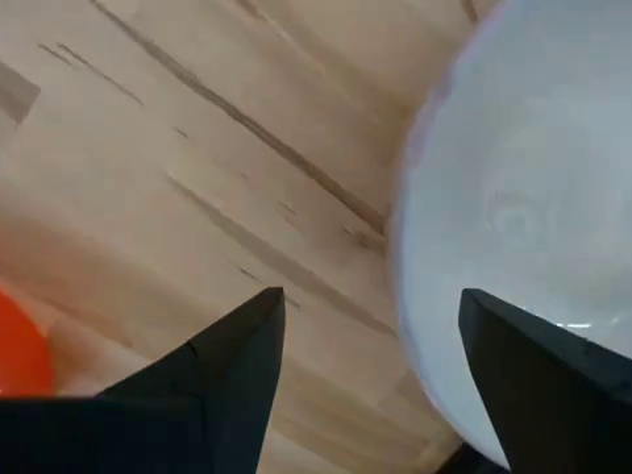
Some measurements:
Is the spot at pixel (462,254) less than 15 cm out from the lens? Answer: no
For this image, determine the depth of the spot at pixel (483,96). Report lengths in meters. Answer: 0.187 m
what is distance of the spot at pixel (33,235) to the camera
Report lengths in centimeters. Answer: 20.2 cm
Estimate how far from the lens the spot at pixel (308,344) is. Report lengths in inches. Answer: 8.8 in
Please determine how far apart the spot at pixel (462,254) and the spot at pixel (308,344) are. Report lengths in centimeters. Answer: 9.0 cm
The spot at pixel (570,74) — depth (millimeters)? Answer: 189 mm
